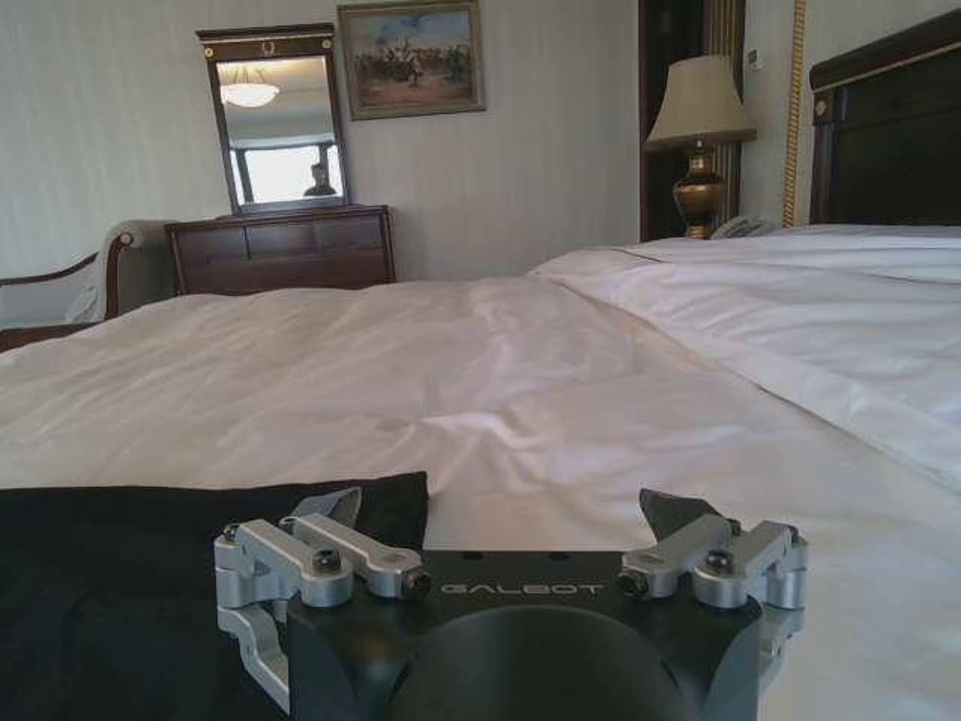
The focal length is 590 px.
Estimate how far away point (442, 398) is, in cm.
67.1
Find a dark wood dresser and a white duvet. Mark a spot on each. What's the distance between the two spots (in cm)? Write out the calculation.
Dark wood dresser: at (325, 247), depth ≈ 316.1 cm
White duvet: at (766, 376), depth ≈ 56.9 cm
Difference in the image plane ≈ 126.4 cm
Depth difference = 316.1 − 56.9 = 259.2 cm
Distance = √(difference in the image plane² + depth difference²) = √(126.4² + 259.2²) = 288.4 cm
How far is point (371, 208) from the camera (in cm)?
313.8
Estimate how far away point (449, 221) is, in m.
3.66
